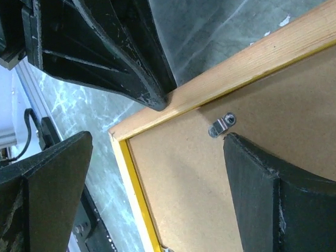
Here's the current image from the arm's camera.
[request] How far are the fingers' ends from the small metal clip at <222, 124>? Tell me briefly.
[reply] Close to 3.9 cm.
